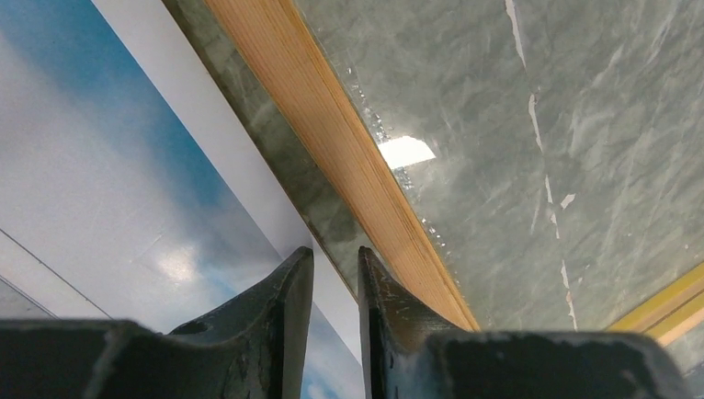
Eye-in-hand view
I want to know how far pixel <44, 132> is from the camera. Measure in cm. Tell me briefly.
Looks like 10.7 cm.
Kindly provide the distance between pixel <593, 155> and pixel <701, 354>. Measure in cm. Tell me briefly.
roughly 27.2 cm
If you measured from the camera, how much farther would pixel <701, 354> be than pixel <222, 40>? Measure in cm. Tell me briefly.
About 21.0 cm further away.
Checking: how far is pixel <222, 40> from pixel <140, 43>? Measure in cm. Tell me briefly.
About 2.2 cm.
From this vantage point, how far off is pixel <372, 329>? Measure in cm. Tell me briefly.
Roughly 7.4 cm.
